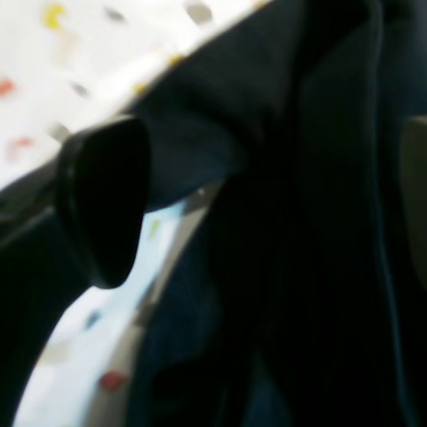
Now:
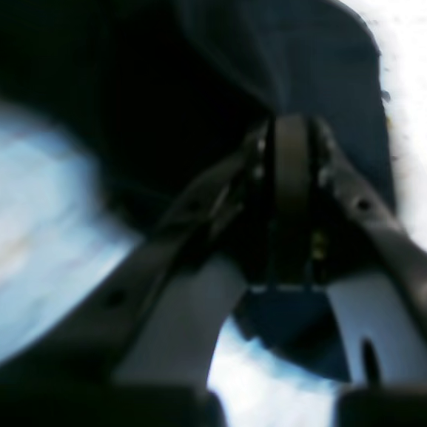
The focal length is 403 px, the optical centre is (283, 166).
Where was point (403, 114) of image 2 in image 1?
out of view
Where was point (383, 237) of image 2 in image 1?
on the gripper
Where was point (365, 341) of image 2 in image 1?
on the gripper
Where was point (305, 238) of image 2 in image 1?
on the gripper
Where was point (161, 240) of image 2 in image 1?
on the gripper
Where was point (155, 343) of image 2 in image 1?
on the gripper
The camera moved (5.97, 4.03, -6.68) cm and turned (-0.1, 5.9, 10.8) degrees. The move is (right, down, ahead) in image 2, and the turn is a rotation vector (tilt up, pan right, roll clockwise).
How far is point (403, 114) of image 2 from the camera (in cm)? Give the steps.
In image 1: out of view, so can't triangulate
Depth by eye ≈ 42.7 cm
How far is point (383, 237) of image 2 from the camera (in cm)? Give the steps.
In image 1: it moves with the camera, so can't triangulate
Depth by eye ≈ 7.4 cm
